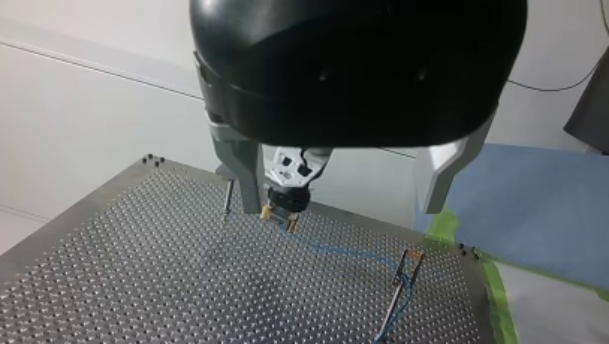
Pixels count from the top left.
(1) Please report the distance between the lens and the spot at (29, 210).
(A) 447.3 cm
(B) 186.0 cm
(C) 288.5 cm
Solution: (B)
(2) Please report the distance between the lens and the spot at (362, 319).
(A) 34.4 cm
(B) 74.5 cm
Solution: (B)
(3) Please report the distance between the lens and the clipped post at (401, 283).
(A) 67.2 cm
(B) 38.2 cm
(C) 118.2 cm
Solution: (A)
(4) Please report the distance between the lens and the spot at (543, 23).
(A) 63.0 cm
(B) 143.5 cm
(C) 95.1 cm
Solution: (B)
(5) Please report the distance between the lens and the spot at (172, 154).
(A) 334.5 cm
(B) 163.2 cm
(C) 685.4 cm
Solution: (B)
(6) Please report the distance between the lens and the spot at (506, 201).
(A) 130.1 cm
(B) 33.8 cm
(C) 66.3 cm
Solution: (A)
